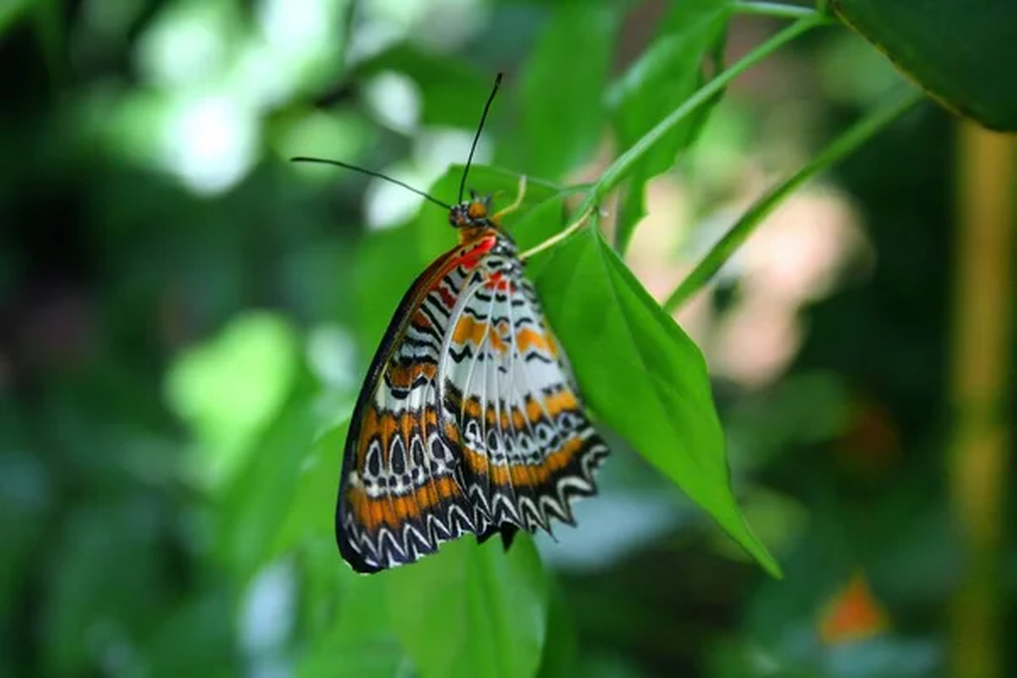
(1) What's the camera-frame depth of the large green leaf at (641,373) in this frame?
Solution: ~8.0 inches
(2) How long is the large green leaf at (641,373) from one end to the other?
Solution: ~1.8 inches
